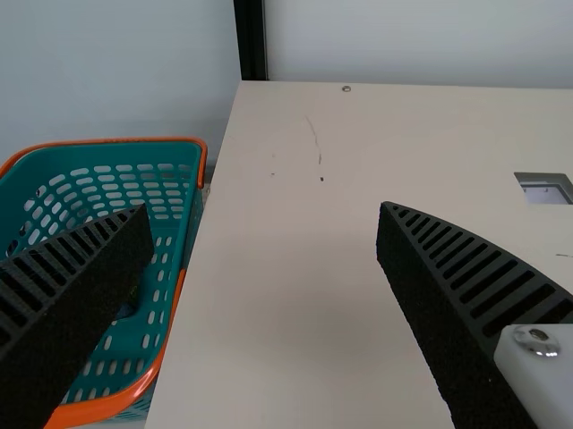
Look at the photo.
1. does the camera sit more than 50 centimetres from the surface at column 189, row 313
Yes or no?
No.
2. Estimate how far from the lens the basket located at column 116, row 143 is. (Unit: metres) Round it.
That's 0.53 metres.
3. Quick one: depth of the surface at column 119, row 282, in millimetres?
The camera is 110 millimetres from the surface at column 119, row 282.
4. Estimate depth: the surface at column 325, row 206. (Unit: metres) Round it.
Roughly 0.38 metres.
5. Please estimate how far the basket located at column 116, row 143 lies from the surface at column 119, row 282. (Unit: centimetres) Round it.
About 49 centimetres apart.
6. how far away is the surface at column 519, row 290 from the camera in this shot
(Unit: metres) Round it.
0.08 metres, roughly.
